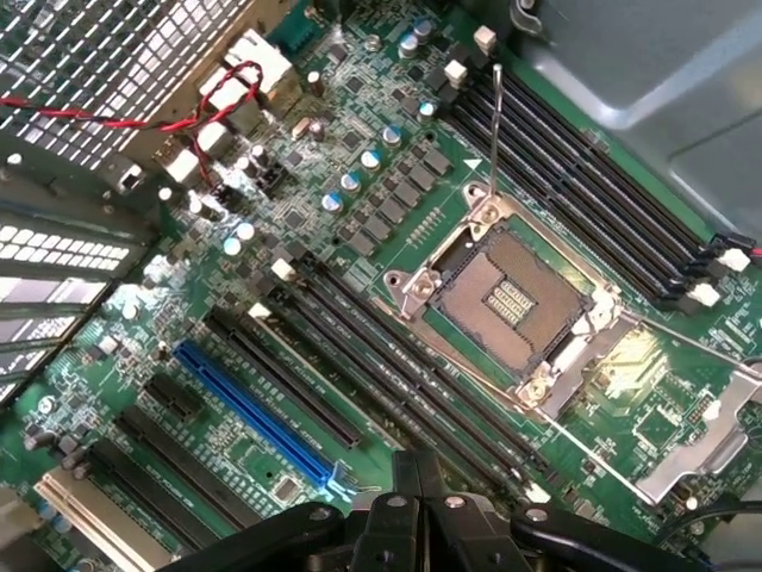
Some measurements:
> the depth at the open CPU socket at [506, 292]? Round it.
22 cm.
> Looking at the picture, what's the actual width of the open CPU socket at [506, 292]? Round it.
6 cm.
